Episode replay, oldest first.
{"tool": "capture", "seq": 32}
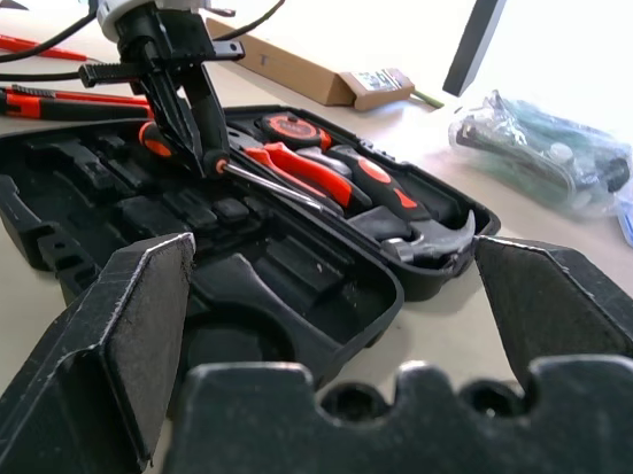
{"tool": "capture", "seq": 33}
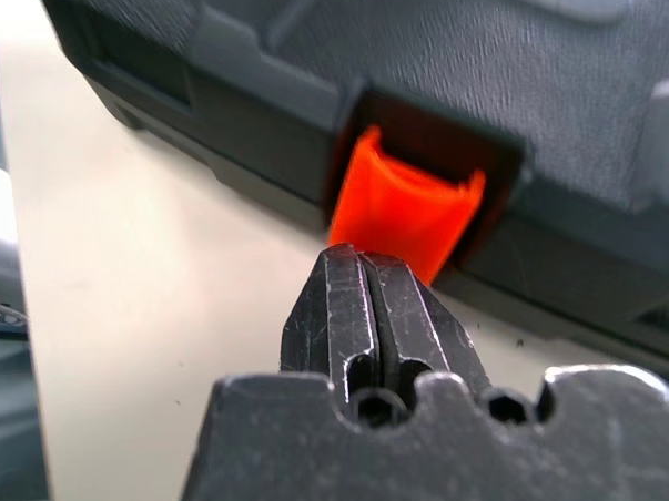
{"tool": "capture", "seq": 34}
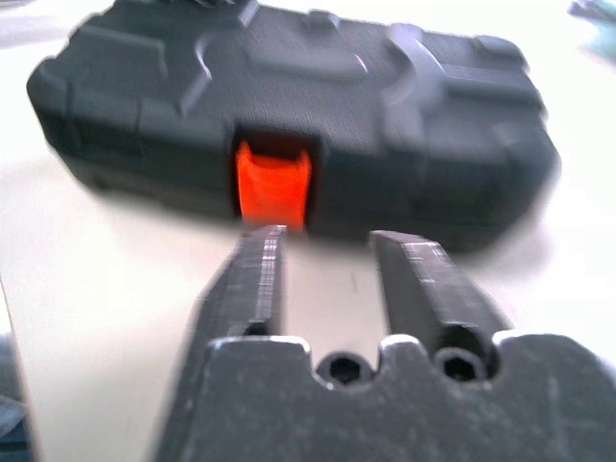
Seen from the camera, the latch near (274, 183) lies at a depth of 147 millimetres.
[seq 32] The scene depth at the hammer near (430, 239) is 291 millimetres.
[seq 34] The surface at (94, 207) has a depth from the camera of 181 millimetres.
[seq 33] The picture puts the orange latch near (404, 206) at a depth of 90 millimetres.
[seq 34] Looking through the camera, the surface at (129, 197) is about 184 millimetres away.
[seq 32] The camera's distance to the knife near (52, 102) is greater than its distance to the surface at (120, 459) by 293 millimetres.
